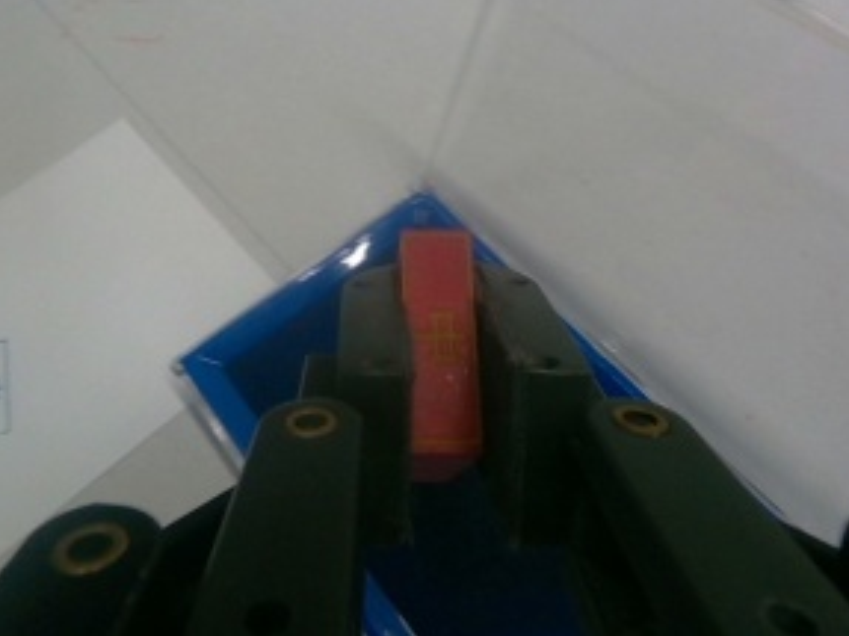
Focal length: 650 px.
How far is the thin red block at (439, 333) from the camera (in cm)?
10.2
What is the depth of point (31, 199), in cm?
21.5
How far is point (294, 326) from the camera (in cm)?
16.7
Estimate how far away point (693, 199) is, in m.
0.194
